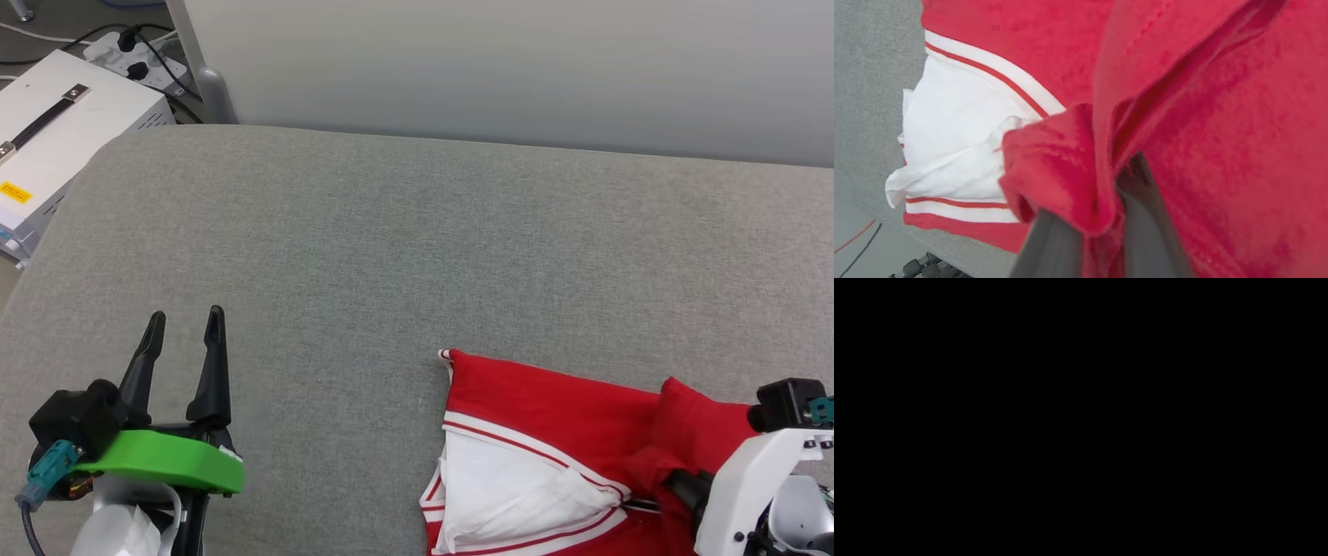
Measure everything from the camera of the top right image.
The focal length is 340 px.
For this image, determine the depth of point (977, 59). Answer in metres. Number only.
0.186

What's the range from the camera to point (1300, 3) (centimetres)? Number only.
12.9

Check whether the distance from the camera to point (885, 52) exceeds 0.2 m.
Yes.

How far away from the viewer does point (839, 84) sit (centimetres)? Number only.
30.1

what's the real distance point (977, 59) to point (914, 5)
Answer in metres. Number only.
0.110

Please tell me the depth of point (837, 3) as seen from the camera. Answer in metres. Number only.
0.307

